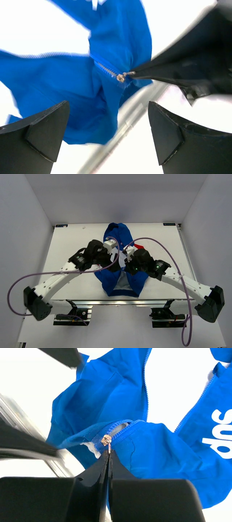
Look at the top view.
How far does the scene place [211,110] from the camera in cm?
51.9

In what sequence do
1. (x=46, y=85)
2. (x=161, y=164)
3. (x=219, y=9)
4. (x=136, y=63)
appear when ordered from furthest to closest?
(x=136, y=63) → (x=46, y=85) → (x=161, y=164) → (x=219, y=9)

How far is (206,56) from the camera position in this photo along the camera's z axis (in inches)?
3.72

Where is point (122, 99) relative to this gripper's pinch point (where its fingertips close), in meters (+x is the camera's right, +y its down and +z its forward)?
(0.029, 0.014, 0.234)

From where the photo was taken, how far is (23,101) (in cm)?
25.9

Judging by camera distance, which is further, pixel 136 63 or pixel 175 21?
pixel 175 21

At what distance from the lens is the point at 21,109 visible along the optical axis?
0.257m

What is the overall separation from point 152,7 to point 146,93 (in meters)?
0.246

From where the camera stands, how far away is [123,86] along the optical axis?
0.661 ft

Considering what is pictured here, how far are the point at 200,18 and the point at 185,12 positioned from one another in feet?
1.450

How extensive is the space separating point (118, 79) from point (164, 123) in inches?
4.21

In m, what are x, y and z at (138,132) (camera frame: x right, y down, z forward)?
(0.071, 0.126, 0.405)

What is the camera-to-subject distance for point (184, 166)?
2.94 inches

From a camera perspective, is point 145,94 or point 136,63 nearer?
point 136,63

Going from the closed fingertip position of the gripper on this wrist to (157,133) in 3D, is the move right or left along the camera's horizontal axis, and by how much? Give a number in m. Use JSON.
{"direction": "right", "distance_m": 0.042}

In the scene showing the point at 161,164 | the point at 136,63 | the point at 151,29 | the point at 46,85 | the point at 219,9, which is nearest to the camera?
the point at 219,9

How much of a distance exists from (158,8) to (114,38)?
207 millimetres

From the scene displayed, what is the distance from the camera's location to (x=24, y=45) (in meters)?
0.286

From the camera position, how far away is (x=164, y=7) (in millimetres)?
419

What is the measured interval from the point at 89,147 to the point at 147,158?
0.601 ft

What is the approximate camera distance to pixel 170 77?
0.437 ft

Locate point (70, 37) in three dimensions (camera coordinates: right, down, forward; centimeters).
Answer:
(-9.4, -11.2, 31.5)

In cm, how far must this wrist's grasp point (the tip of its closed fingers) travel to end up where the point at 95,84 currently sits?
13.9

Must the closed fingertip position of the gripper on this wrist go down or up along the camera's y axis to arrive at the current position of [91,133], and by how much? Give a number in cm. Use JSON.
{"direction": "down", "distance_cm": 7.3}

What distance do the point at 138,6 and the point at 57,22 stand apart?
18.1cm

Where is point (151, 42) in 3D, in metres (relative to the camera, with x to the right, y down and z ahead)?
(0.094, -0.111, 0.345)

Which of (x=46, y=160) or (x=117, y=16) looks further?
(x=117, y=16)
